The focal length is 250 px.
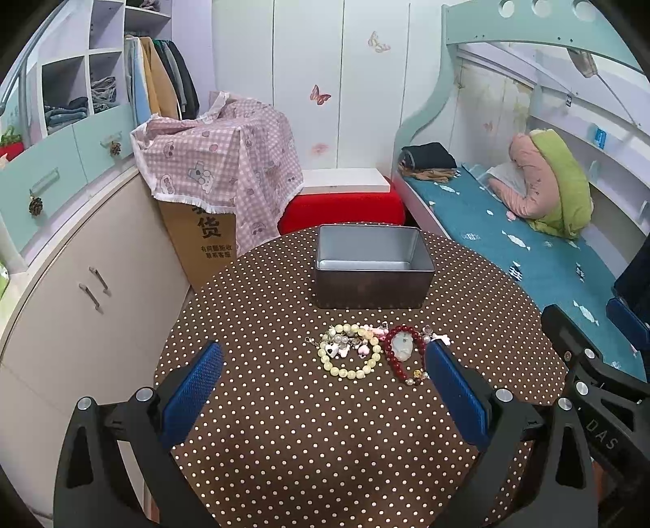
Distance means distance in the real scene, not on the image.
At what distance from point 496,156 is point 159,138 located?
2168mm

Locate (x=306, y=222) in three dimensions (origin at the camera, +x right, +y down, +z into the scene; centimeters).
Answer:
(-11.3, -28.9, 143.0)

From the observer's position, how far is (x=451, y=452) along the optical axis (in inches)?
7.17

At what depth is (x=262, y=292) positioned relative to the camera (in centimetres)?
34.9

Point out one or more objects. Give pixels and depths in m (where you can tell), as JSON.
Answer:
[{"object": "open grey metal tin", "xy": [371, 266]}, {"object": "dark red bead bracelet", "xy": [402, 353]}, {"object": "pale yellow bead bracelet", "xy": [353, 353]}, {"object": "round table", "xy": [284, 446], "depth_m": 0.198}]

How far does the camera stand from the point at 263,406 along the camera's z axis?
0.23m

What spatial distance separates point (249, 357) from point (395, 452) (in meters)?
0.19

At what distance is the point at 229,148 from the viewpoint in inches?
28.72

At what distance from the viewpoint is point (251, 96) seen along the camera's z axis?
1.19 meters

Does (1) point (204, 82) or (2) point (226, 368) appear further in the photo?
(1) point (204, 82)

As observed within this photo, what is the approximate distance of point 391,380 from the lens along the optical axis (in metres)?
0.25

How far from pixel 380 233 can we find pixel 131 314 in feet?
2.93

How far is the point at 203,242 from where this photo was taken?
1.02 m

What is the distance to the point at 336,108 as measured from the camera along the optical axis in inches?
51.30

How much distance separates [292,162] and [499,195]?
50.30 inches

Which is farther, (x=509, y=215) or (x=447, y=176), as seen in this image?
(x=447, y=176)

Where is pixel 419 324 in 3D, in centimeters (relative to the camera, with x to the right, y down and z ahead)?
(12.0, 6.7, 30.5)

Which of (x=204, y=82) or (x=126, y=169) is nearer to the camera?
(x=126, y=169)
